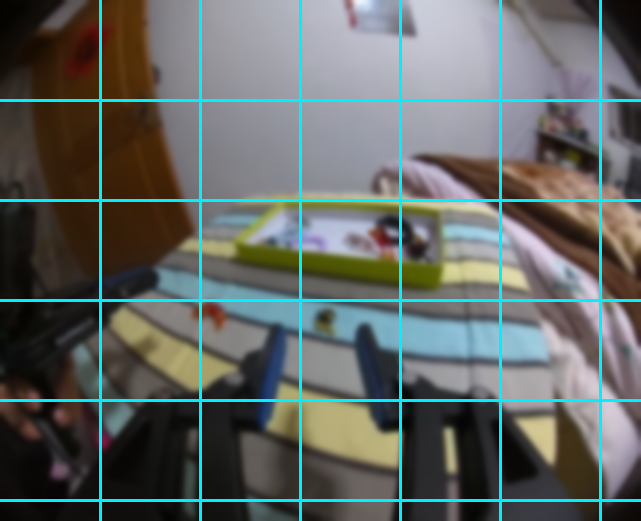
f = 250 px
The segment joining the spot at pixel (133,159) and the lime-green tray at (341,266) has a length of 45.0 in.
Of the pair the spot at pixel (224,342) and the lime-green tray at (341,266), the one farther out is the lime-green tray at (341,266).
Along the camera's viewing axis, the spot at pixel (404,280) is 10.6 in out.
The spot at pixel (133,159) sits 32.1 in from the camera.
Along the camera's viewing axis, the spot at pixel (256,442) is 6.0 in out.
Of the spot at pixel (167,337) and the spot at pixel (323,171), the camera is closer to the spot at pixel (167,337).
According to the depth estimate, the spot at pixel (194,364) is 8.6 in from the camera.
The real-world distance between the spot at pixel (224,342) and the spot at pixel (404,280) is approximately 8.3 in.
